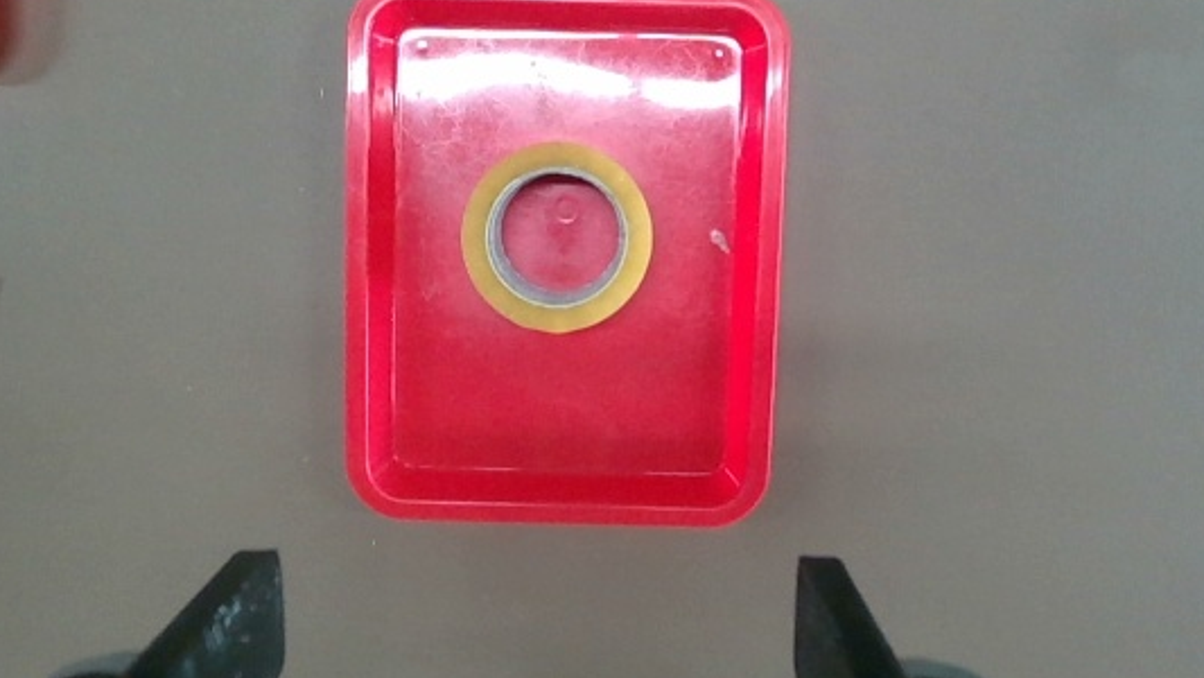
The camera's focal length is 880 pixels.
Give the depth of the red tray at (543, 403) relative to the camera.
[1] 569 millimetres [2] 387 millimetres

1

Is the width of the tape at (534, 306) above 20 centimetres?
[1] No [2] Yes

1

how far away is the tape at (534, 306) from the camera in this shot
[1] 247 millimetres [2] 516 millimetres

2

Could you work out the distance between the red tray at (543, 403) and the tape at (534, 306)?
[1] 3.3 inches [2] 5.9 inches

1

